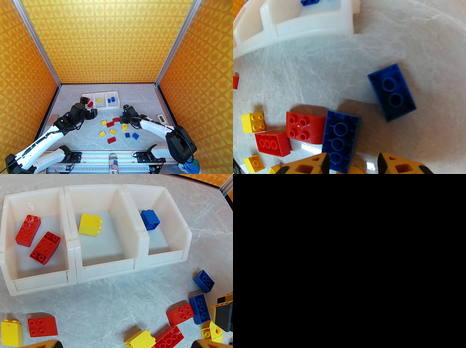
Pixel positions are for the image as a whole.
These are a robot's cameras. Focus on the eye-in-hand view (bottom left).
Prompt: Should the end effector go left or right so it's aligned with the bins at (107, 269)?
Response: I'd say left.

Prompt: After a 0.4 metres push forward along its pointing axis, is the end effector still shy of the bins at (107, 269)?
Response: no

